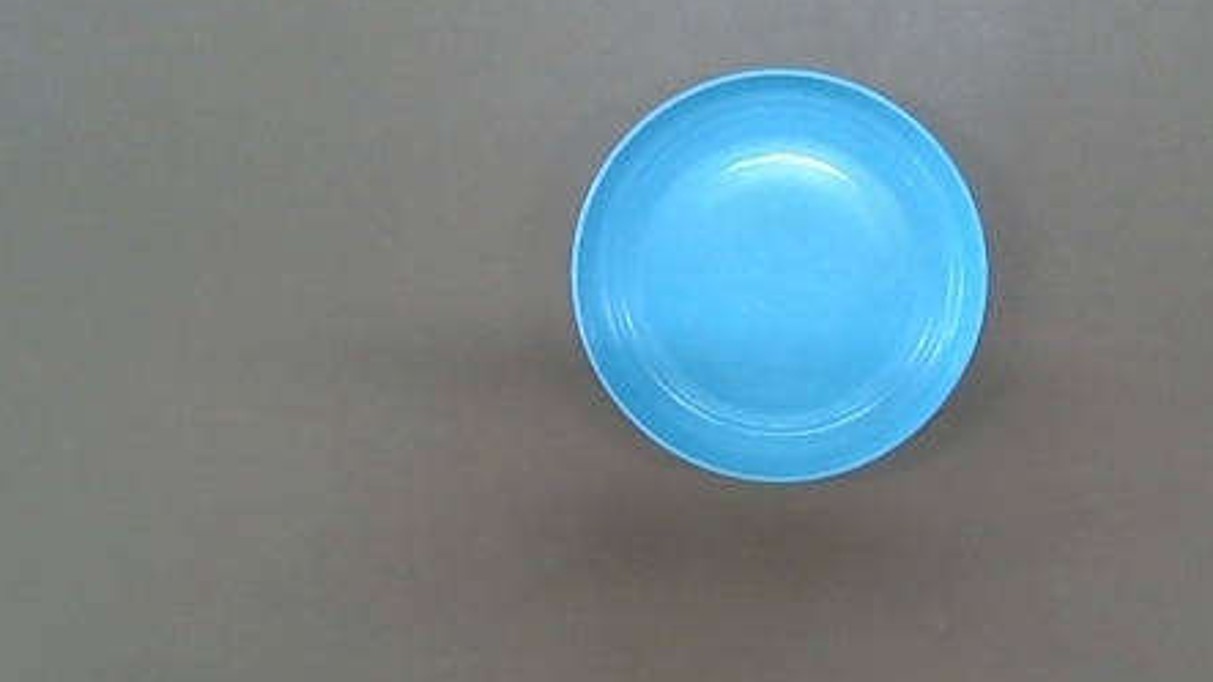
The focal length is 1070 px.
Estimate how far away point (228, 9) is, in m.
0.505
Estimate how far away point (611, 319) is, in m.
0.516
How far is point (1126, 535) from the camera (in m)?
0.552
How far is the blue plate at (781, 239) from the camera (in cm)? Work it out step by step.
Physical span ≈ 19.6 cm
Edge pixels: (573, 275), (987, 275)
Span in pixels = 987 - 573 = 414 px
Distance = focal length · physical span / span in pixels = 1070 · 19.6 / 414 = 50.7 cm
